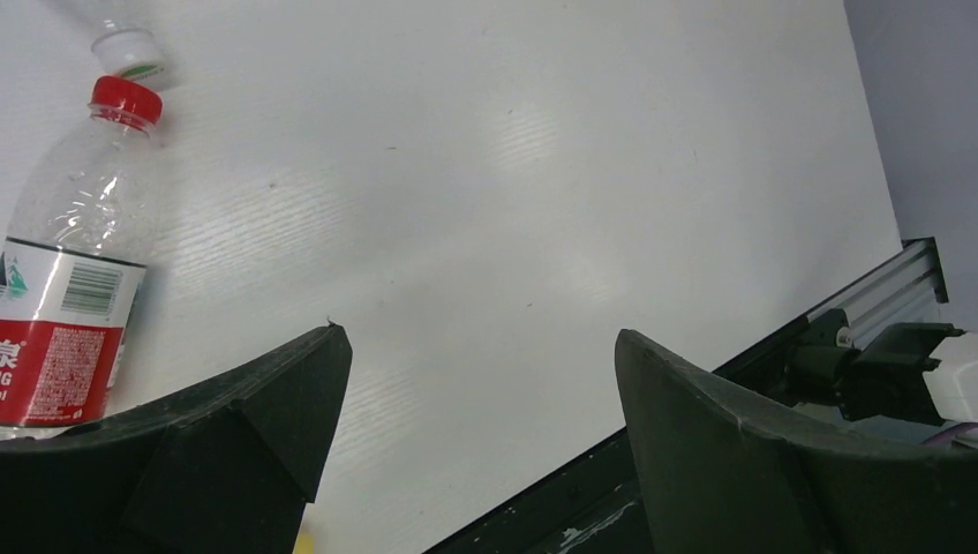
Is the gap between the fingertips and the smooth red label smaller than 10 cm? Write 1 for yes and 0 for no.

0

